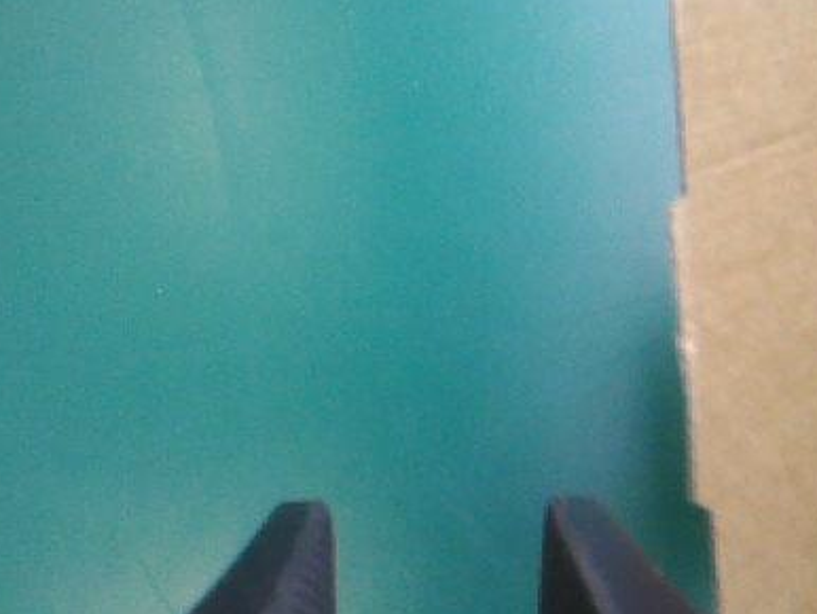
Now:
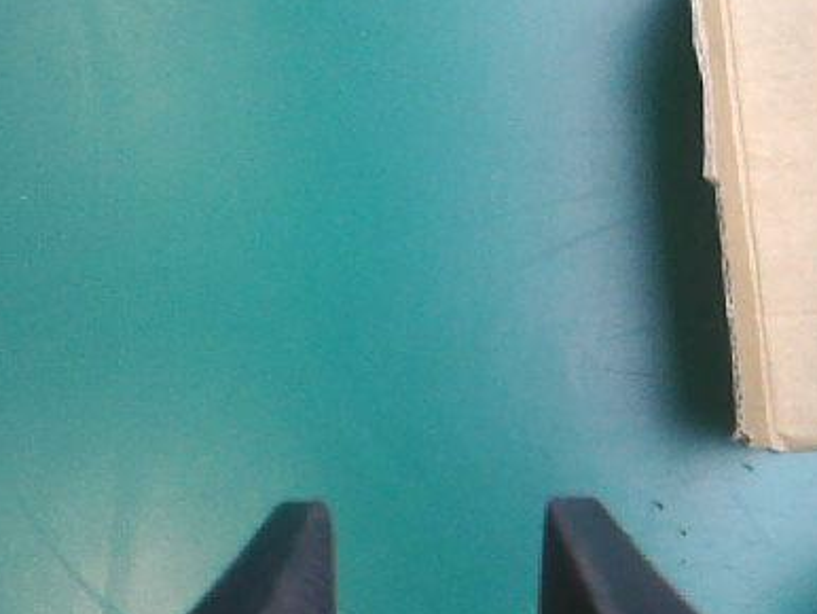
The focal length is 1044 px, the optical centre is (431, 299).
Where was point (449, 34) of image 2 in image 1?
[549, 145]
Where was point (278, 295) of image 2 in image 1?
[387, 389]
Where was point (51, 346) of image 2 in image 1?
[178, 434]
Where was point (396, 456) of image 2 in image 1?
[500, 545]
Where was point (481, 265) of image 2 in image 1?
[580, 362]
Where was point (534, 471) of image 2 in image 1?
hidden
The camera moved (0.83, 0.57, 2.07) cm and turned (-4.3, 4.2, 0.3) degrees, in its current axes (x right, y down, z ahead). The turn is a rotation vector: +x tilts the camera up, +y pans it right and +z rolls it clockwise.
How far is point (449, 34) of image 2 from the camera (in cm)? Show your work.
Match in image 1: (549, 145)
Lens distortion: small
With the camera's turn undone = (549, 145) rotated by (4.3, -4.2, -0.3) degrees = (472, 65)
Disparity in y = 65 - 34 = 31 px
Pixels from centre = 65 - 299 = -234 px
Depth = (focal length * move down - pixels from centre * move ahead) / disparity = (1044 * 0.57 - (-234) * 2.07) / 31 = (595.08 - (-484.38)) / 31 = 1079.46 / 31 = 34.8 cm
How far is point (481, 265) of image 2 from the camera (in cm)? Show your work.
Match in image 1: (580, 362)
Lens distortion: small
With the camera's turn undone = (580, 362) rotated by (4.3, -4.2, -0.3) degrees = (502, 283)
Disparity in x = 502 - 481 = 21 px
Pixels from centre = 502 - 431 = 71 px
Depth = (focal length * move right - pixels from centre * move ahead) / disparity = (1044 * 0.83 - 71 * 2.07) / 21 = (866.52 - 146.97) / 21 = 719.55 / 21 = 34.3 cm
